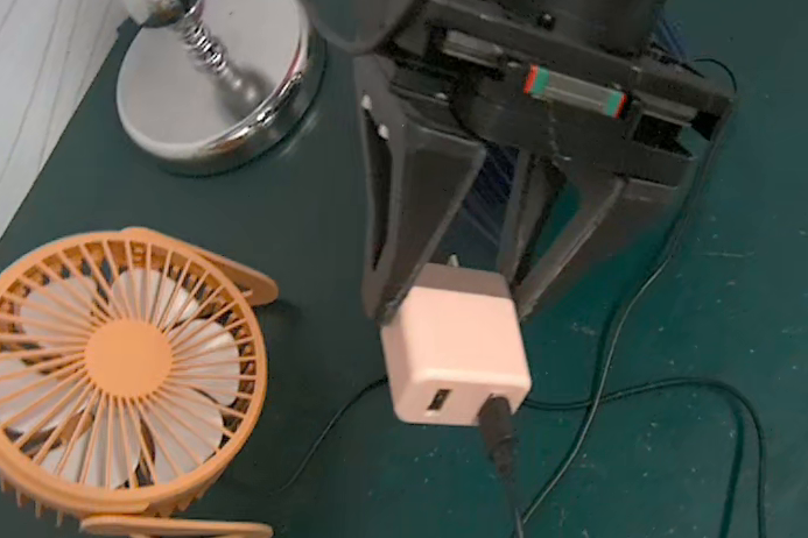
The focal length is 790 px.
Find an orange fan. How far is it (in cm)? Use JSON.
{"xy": [113, 347], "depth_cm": 35.6}
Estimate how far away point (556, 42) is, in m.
0.195
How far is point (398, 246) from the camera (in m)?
0.216
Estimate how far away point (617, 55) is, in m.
0.207
